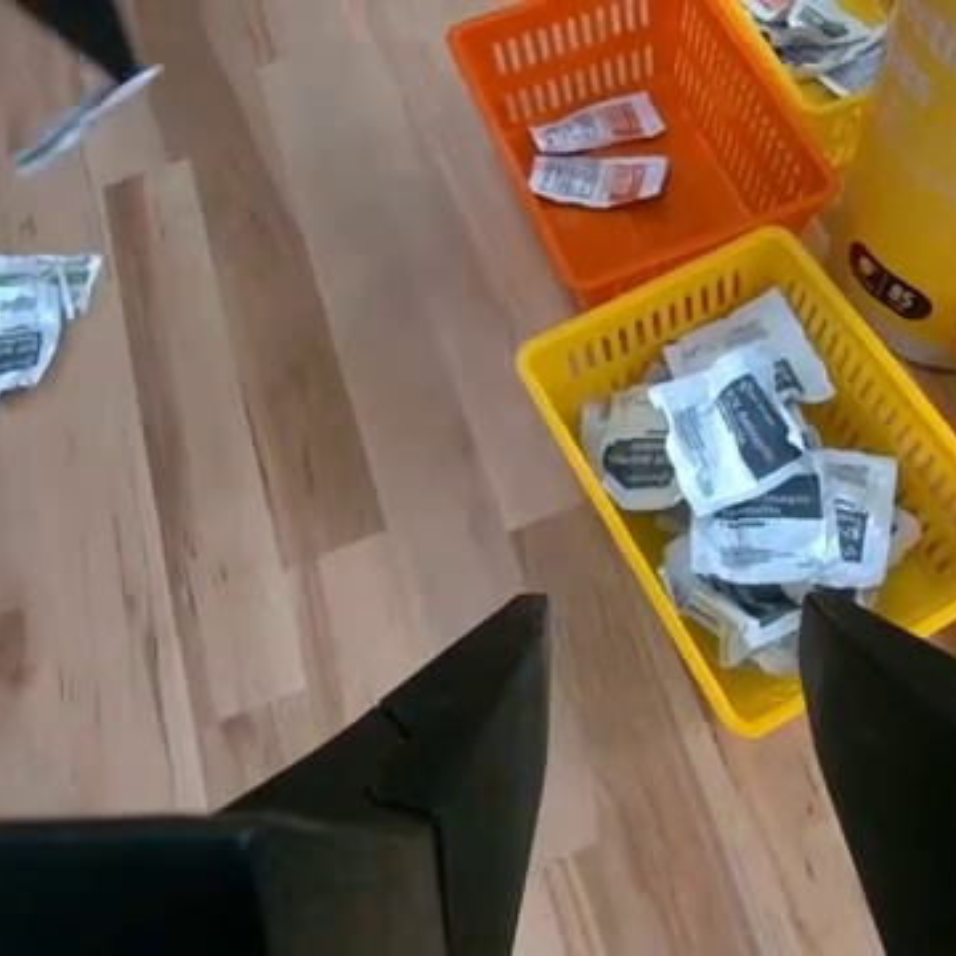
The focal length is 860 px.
The breadth of the white sachet @ <734, 436> is about 4.7 centimeters.
Of the white sachet @ <734, 436> and the orange basket @ <556, 54>, the one with the larger depth is the orange basket.
The yellow basket @ <585, 359> has a depth from the camera of 32.0 centimeters.
